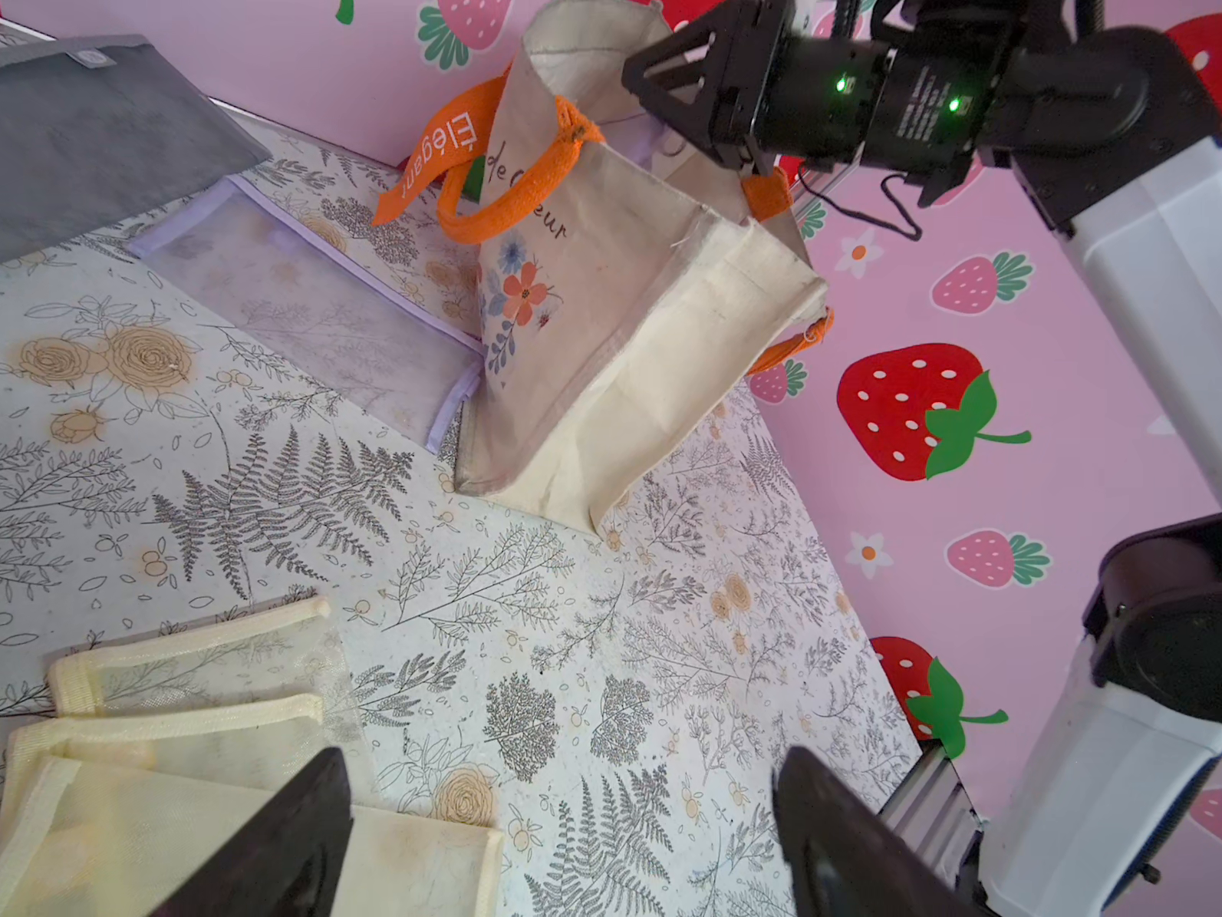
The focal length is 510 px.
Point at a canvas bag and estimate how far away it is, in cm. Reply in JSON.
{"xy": [643, 291], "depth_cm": 29.2}
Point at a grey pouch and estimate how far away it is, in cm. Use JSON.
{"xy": [14, 147], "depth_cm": 32.1}
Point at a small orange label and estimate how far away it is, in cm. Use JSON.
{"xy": [453, 141], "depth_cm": 37.6}
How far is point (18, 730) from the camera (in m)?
0.220
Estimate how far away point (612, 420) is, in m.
0.393
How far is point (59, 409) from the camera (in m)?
0.276
